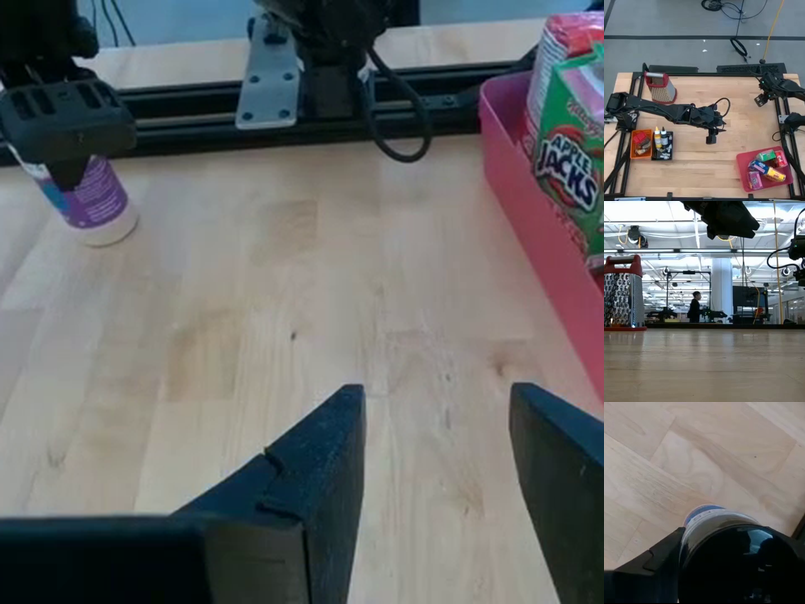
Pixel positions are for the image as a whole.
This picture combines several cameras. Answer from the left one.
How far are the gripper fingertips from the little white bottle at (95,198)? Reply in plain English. The little white bottle at (95,198) sits 32.6 centimetres from the gripper's fingertips.
